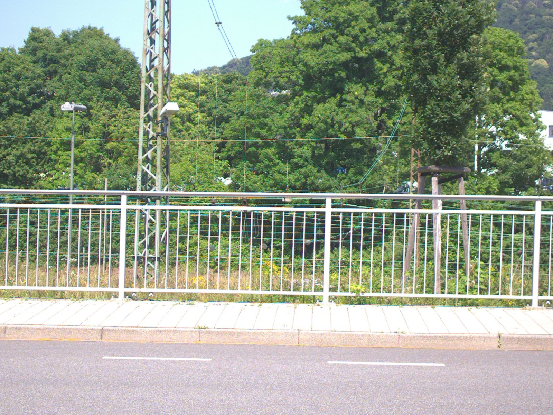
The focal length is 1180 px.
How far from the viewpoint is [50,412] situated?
7.80 meters

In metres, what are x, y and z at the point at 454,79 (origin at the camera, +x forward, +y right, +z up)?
(15.32, 2.29, 1.64)

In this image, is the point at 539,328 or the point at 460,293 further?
the point at 460,293

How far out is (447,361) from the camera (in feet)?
35.6

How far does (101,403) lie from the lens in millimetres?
8152

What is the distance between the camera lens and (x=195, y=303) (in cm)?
1402

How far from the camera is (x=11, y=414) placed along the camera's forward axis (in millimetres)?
7725

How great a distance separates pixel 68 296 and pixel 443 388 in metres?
7.07

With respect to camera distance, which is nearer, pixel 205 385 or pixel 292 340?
pixel 205 385

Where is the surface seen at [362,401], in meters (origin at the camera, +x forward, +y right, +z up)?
(8.46, 0.61, -1.37)

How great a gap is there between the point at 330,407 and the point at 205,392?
1.09 meters

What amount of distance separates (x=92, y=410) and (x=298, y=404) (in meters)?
1.45

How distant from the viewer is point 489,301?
15.5 meters

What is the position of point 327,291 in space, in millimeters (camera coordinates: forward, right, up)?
(14486, 618, -1014)

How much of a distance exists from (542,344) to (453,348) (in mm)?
869

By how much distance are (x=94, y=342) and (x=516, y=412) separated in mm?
5140

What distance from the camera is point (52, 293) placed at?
14861 mm

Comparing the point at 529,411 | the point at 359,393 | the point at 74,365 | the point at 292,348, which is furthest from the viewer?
the point at 292,348

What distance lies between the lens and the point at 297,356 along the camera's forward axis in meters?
11.1

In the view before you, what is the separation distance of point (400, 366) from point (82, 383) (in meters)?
2.89

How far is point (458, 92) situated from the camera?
50.1ft

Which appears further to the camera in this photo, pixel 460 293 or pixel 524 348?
pixel 460 293

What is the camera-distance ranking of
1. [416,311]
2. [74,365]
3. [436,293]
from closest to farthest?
[74,365]
[416,311]
[436,293]
